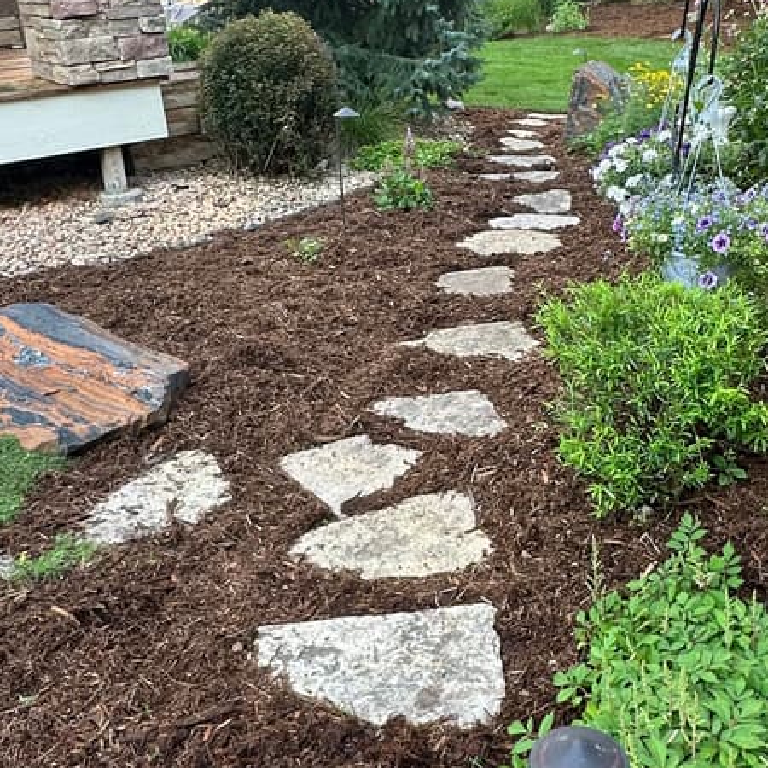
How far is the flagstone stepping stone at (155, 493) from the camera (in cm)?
252.7
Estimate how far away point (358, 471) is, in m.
2.65
